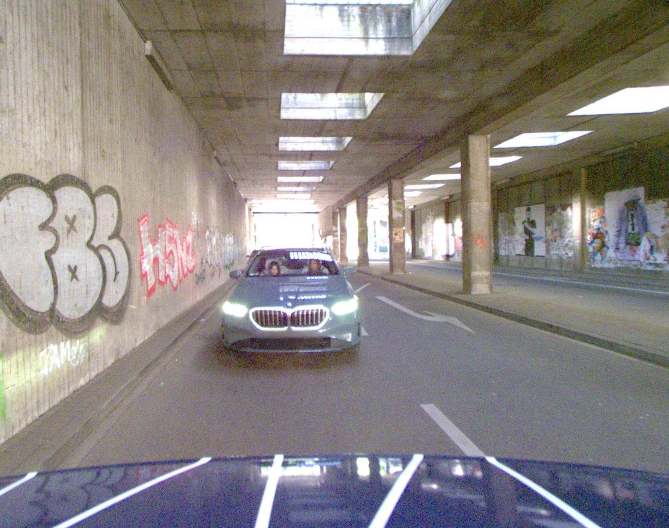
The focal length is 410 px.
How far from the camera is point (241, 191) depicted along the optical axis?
2504 cm

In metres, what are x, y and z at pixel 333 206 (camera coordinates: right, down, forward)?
(-0.40, -4.96, 35.36)

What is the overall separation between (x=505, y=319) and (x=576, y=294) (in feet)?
19.4

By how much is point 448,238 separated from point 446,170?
14400 millimetres

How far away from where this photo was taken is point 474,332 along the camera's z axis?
7762mm

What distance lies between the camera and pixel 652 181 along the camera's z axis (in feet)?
52.8

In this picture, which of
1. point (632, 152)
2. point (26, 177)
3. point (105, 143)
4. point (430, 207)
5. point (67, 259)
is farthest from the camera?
point (430, 207)

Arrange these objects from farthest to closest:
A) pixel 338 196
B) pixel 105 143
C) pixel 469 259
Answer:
pixel 338 196 > pixel 469 259 > pixel 105 143

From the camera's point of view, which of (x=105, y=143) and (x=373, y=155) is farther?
(x=373, y=155)

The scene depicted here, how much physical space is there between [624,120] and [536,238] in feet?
35.7

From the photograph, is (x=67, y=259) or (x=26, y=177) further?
(x=67, y=259)

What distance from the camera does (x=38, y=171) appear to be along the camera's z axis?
3.36m

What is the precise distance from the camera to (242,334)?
497 centimetres

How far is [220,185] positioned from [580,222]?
15.4m

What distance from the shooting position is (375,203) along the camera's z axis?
35362 millimetres

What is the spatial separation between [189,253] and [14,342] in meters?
6.95

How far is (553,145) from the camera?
15.9 metres

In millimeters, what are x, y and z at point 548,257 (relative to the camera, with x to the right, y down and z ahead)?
(10257, -349, 21887)

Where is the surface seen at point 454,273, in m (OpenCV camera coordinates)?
(5.75, 0.46, 21.46)

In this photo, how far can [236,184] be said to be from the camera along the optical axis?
21.9 meters

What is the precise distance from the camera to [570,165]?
19.7 m

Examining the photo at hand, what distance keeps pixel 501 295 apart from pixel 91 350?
11147 mm

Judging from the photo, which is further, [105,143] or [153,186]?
[153,186]
